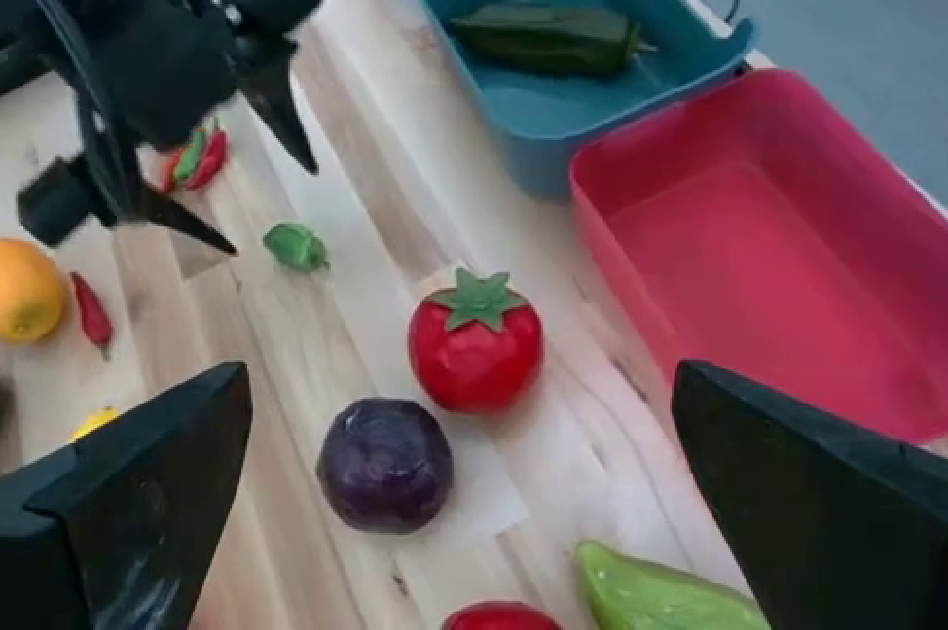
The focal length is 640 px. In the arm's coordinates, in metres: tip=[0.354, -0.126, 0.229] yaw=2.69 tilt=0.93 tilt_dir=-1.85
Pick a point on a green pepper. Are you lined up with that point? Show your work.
Green pepper: at (549, 34)
Where the gripper would land, going straight down: (535, 567)
Offset right in the image ≈ 0.044 m
Offset up in the image ≈ 0.313 m
Image right, in the arm's axes = (cos(yaw), sin(yaw)) = (cos(2.69), sin(2.69)) = (-0.900, 0.436)
Image up, in the arm's axes = (-sin(yaw), cos(yaw)) = (-0.436, -0.900)
Move = offset right × image right + offset up × image up = 0.044 × (-0.900, 0.436) + 0.313 × (-0.436, -0.900) = (-0.176, -0.263) m
Target = tip + move = (0.354, -0.126) + (-0.176, -0.263) = (0.178, -0.389) m
Distance to move = √((-0.176)² + (-0.263)²) = 0.316 m
Lined up (within 0.02 m)? 0.316 ≥ 0.02, so no
